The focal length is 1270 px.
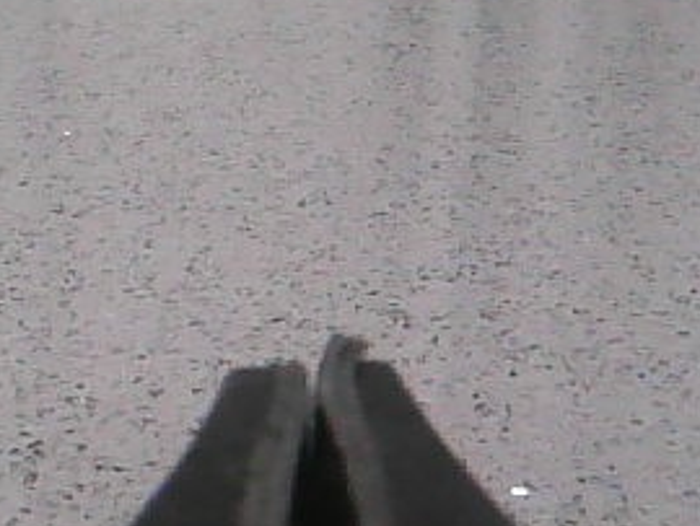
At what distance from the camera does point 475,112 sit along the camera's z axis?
0.40m

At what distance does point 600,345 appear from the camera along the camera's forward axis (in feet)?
0.92

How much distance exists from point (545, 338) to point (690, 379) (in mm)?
32

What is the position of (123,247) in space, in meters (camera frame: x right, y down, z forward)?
(-0.057, -0.004, 0.318)

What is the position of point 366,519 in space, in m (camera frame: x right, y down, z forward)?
(0.001, 0.018, 0.090)

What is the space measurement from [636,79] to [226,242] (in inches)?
6.67

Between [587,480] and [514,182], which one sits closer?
[587,480]

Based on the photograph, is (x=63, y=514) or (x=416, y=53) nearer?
(x=63, y=514)

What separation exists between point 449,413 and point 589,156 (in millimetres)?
133

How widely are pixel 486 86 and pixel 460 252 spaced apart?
11.4 cm

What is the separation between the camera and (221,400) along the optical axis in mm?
113

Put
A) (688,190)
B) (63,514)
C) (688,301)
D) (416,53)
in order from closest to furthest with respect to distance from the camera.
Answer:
1. (63,514)
2. (688,301)
3. (688,190)
4. (416,53)

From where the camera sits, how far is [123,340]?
11.05 inches

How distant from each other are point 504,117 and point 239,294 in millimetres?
129

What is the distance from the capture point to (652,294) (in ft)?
0.98

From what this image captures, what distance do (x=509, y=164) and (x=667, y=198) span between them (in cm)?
4.5

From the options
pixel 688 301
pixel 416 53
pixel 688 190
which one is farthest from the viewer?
pixel 416 53

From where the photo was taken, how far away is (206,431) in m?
0.11

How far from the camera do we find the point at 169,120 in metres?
0.39

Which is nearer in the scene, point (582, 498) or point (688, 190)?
point (582, 498)

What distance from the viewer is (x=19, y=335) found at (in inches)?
11.11

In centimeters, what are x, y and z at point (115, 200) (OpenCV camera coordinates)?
(-6.3, -1.7, 34.1)

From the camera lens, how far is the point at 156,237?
1.061 ft
